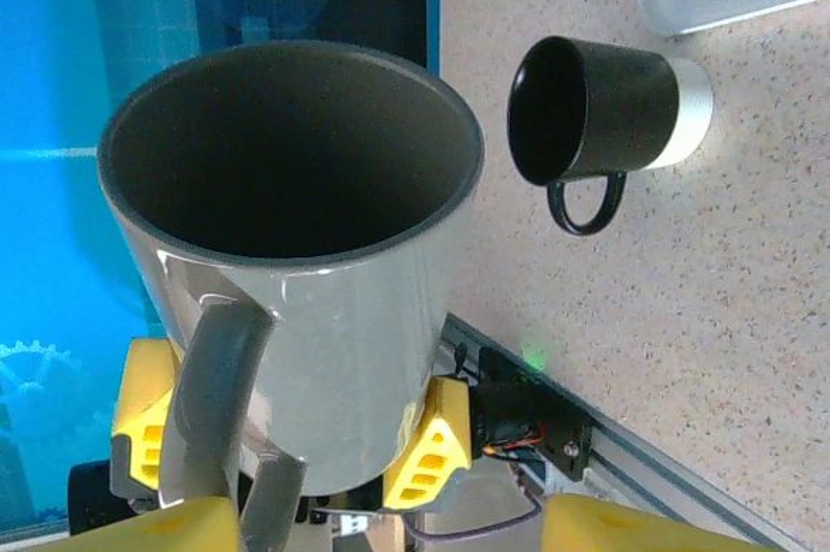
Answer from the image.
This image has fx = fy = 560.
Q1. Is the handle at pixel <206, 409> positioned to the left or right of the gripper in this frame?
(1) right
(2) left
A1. (2)

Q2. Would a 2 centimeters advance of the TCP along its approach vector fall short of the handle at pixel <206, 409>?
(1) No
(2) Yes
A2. (1)

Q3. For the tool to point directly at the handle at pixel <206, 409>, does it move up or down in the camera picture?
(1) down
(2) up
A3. (2)

